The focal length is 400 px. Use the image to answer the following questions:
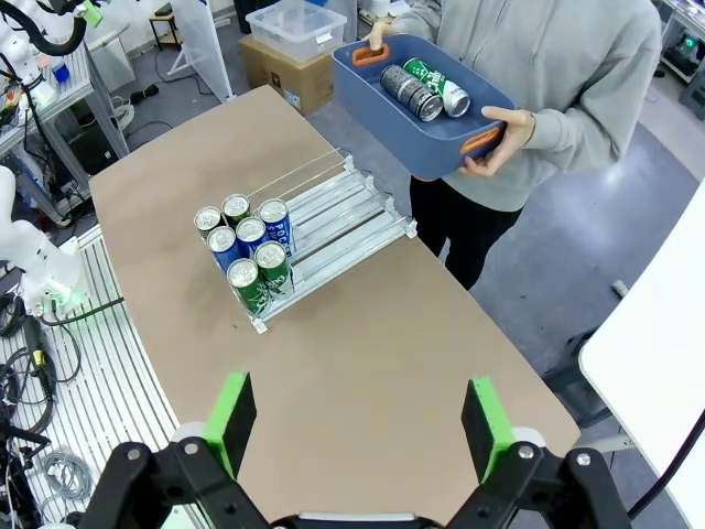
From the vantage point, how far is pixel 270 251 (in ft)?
2.101

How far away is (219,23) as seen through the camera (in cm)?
287.7

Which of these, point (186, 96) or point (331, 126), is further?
point (186, 96)

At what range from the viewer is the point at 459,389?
67.5cm

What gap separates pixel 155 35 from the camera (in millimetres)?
2667

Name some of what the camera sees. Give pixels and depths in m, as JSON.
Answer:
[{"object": "dispenser", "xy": [336, 215], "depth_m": 0.837}]

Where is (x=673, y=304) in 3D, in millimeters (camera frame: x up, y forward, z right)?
(-73, 745, 797)

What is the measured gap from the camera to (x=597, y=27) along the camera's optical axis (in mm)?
424

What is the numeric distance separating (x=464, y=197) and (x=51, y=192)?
2.182 m

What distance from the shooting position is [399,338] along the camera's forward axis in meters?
0.720

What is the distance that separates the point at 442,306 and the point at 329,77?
1.870 metres

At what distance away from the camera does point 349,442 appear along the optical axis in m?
0.636

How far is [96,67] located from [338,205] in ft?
7.960

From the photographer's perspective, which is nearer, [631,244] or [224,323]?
[224,323]

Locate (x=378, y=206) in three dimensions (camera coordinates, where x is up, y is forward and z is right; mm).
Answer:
(148, 848, 59)

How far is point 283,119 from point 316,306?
0.545 metres

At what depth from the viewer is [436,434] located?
639mm

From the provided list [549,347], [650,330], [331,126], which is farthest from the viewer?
[331,126]
